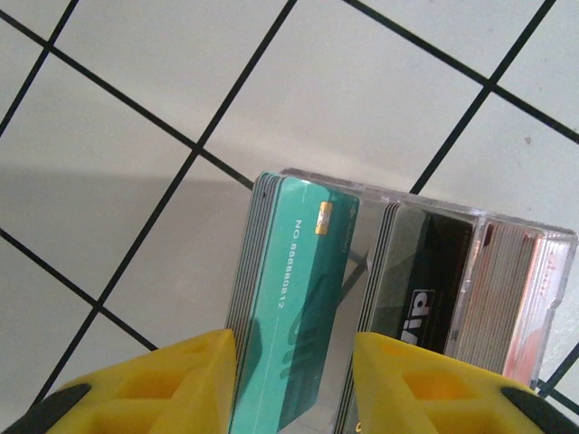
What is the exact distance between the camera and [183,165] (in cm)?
18.1

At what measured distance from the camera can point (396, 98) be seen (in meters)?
0.167

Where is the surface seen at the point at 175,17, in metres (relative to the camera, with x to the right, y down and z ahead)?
(-0.057, -0.102, 0.179)

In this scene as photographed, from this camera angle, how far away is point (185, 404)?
0.059 m

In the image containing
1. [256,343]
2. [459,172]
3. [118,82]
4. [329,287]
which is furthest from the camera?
[118,82]

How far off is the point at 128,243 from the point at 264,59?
117mm

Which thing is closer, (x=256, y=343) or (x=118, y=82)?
(x=256, y=343)

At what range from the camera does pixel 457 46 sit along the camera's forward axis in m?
0.163

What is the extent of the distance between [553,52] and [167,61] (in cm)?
18.1

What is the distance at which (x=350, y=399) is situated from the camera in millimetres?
117

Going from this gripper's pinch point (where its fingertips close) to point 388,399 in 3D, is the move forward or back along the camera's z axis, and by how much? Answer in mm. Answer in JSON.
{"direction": "back", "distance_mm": 29}

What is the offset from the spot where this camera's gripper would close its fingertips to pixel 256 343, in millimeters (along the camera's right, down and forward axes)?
(-10, 1, 7)

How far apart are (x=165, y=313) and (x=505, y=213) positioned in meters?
0.172

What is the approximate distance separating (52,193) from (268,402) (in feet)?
0.525

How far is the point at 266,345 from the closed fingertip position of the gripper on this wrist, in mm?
14

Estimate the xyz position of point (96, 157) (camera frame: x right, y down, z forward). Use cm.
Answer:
(-10.1, -3.2, 18.7)

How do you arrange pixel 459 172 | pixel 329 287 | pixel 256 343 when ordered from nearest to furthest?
pixel 256 343, pixel 329 287, pixel 459 172

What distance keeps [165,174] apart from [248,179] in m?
0.044

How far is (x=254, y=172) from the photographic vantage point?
6.95 inches

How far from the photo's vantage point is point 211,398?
0.069 metres

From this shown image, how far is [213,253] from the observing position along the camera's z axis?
18.0 centimetres

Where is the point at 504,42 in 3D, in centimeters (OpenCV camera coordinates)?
(9.8, -8.0, 16.0)

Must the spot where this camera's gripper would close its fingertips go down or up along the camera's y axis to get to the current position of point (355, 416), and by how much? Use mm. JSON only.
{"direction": "down", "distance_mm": 31}

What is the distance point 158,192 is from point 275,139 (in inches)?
2.58

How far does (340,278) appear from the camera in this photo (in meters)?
0.137

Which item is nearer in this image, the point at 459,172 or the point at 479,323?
the point at 479,323

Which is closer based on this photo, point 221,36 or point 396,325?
point 396,325
